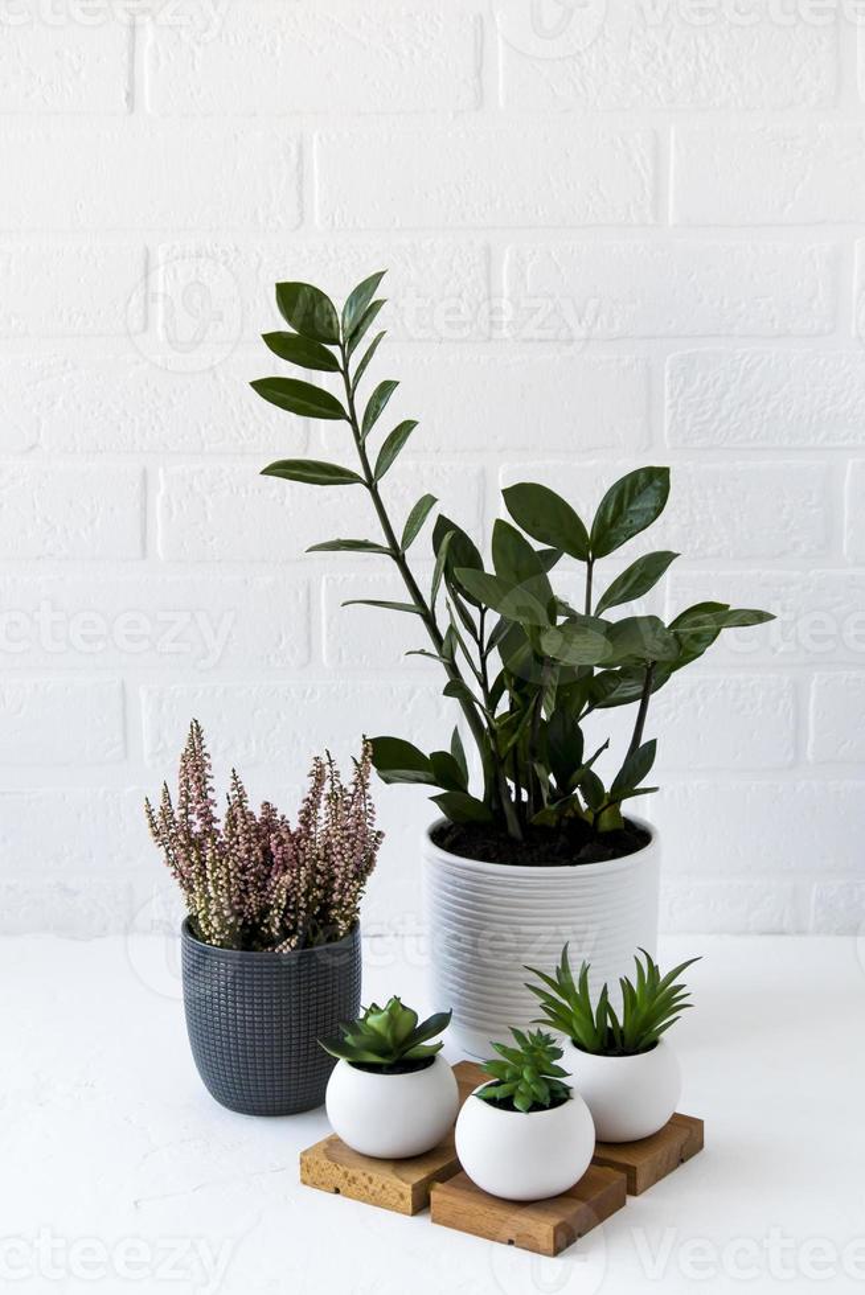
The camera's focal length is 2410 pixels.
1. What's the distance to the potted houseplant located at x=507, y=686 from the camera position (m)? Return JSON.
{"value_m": 1.63}
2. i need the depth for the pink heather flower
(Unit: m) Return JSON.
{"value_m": 1.57}
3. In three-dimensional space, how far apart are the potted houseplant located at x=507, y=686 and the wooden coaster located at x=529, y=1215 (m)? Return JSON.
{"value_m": 0.38}
